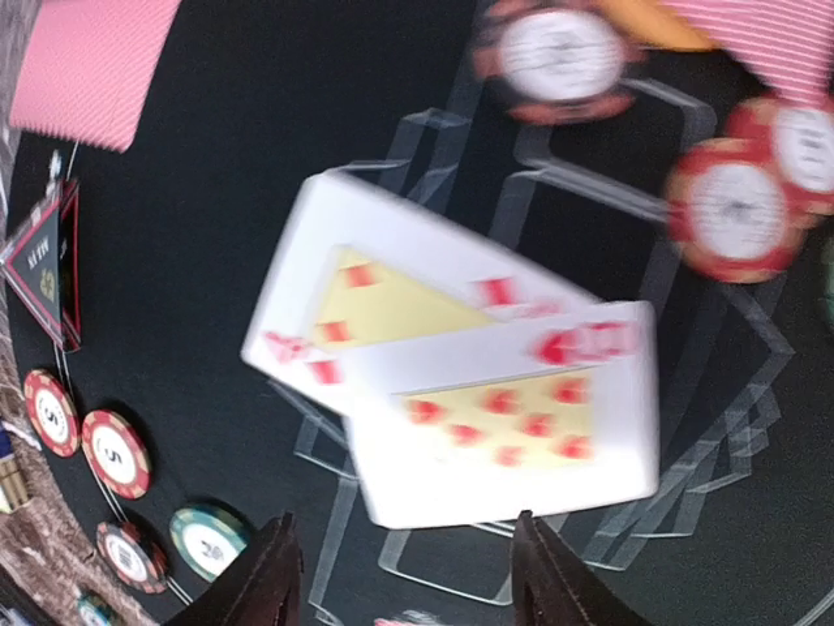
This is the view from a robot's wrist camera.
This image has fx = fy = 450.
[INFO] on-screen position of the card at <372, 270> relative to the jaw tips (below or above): Above.
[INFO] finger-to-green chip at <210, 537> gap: 10 cm.
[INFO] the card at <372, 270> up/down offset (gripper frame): 4 cm up.
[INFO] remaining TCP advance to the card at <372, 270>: 6 cm.
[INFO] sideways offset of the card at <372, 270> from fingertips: 1 cm to the left.
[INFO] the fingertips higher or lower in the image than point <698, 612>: Higher.
